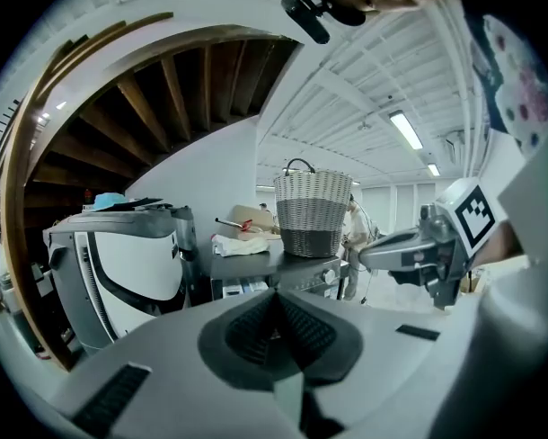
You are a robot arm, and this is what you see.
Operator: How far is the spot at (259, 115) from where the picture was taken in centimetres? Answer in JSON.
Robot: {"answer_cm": 174}
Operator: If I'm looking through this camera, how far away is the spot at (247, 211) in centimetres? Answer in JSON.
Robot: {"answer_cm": 186}
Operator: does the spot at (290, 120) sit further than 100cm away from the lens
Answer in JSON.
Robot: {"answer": true}
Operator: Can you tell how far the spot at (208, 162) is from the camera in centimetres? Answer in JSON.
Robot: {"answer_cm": 162}
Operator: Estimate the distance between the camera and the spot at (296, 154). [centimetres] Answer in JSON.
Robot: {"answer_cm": 334}
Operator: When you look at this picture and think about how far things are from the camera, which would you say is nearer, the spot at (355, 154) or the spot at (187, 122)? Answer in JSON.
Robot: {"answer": "spot at (187, 122)"}
